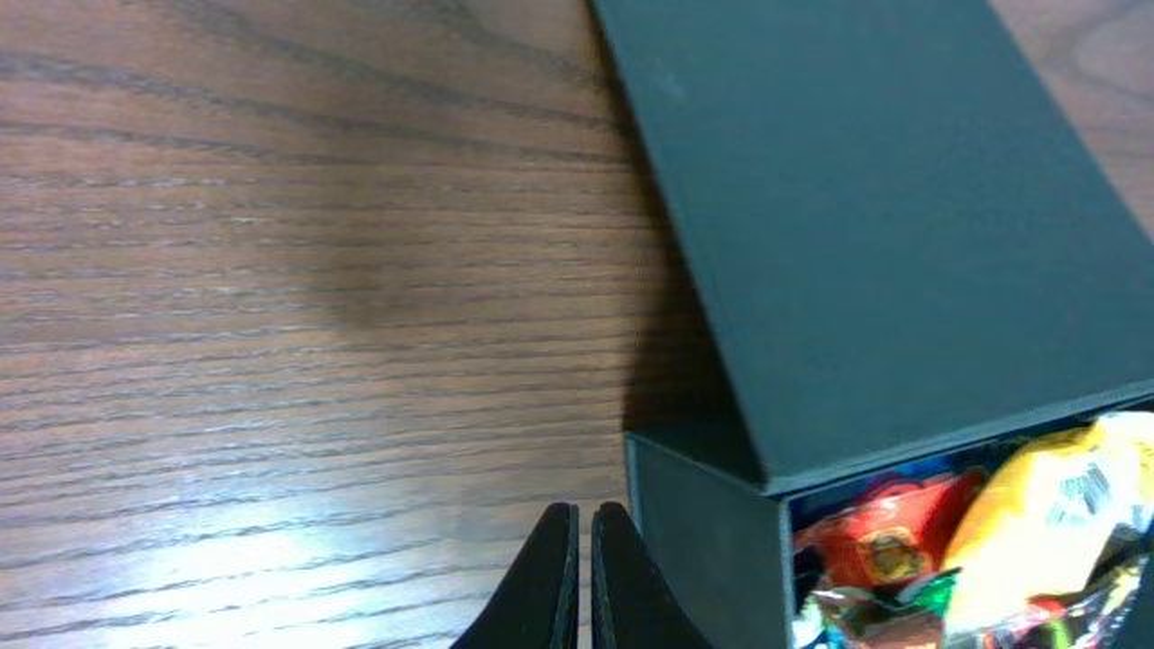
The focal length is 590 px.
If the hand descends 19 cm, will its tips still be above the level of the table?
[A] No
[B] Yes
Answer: [A] No
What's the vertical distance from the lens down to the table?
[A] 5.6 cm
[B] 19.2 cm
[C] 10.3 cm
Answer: [B] 19.2 cm
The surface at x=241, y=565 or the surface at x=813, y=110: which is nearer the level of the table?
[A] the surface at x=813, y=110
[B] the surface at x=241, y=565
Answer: [B] the surface at x=241, y=565
